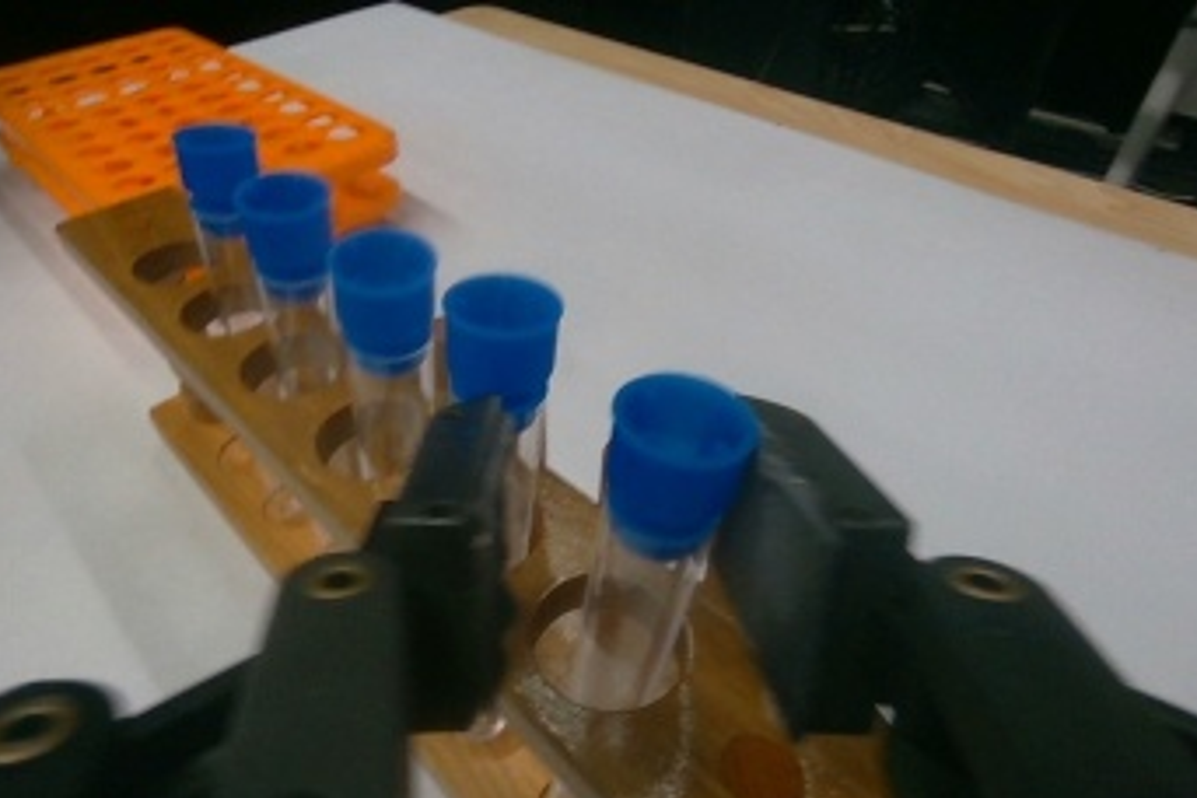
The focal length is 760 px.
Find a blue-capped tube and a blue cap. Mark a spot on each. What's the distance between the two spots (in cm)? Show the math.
Blue-capped tube: at (215, 166), depth ~ 14.7 cm
Blue cap: at (684, 428), depth ~ 8.0 cm
Offset in the image plane ~ 9.3 cm
Depth offset = 14.7 - 8.0 = 6.7 cm
Straight-line distance = sqrt(offset in the image plane**2 + depth offset**2) = sqrt(9.3**2 + 6.7**2) = 11.5 cm
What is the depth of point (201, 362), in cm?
16.4
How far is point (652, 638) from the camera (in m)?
0.084
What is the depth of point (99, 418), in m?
0.278
